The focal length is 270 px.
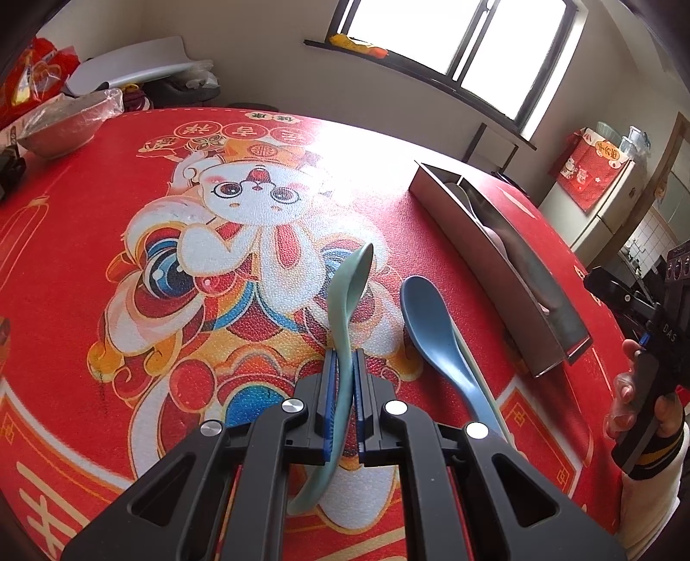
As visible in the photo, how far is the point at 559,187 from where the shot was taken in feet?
4.341

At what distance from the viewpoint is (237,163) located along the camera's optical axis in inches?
9.78

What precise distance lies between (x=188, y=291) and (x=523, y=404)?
0.245 meters

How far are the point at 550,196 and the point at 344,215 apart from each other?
2.006 m

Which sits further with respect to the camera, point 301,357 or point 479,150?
point 479,150

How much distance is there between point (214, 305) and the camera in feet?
0.455

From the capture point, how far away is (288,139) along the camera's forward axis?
331mm

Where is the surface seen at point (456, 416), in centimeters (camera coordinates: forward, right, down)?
(13.7, 6.9, 7.8)

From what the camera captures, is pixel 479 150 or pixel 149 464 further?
pixel 479 150

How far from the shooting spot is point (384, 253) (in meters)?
0.215

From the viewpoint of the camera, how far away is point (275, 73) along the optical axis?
2.700ft

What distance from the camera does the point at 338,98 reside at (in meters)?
0.972

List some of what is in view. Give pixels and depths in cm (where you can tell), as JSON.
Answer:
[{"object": "blue spoon", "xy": [427, 319], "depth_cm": 16.0}, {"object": "pale green spoon", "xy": [354, 276], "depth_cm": 14.8}, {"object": "plastic-covered bowl", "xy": [65, 125]}]

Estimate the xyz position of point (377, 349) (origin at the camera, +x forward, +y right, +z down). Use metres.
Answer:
(0.154, 0.020, 0.037)

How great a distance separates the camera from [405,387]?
0.142 m

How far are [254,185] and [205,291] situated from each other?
5.09 inches

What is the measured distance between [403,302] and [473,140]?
5.086 feet

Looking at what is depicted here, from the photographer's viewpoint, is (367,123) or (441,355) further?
(367,123)
